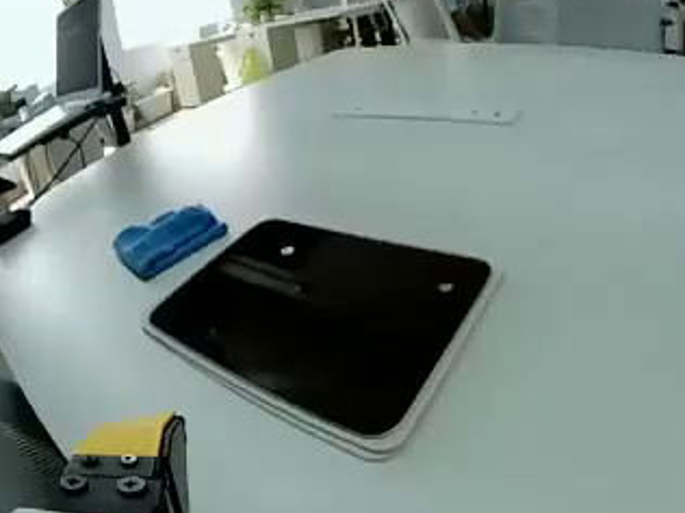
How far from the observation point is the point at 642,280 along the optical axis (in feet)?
0.839

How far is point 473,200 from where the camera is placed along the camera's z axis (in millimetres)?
375

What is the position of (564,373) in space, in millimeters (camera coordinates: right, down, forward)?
(116, 65, 218)

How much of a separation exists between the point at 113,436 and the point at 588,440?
196mm

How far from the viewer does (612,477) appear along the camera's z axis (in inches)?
6.40

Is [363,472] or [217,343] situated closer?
[363,472]

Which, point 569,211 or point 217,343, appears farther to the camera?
point 569,211

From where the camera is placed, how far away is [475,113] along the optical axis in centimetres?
55.9

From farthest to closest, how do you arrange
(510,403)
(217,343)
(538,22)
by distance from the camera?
(538,22) → (217,343) → (510,403)

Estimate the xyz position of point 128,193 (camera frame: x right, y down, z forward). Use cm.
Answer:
(-29.1, -7.8, 56.6)

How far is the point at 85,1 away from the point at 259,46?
303.4 centimetres

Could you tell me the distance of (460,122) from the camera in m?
0.538

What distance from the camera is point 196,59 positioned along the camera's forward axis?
377.0 centimetres

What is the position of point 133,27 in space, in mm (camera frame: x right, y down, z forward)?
(-2195, -2207, 3830)

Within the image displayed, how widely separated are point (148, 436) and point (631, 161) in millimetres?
464

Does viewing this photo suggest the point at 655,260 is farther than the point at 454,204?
No

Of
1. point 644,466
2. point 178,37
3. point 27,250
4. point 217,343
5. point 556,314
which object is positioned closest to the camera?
point 644,466

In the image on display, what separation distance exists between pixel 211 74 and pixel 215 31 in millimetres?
687

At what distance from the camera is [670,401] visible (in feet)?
0.595

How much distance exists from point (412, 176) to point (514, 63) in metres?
0.514

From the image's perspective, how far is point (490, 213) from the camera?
1.159ft

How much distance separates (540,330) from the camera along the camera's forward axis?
24.7 centimetres

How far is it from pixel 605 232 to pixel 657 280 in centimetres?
6.5
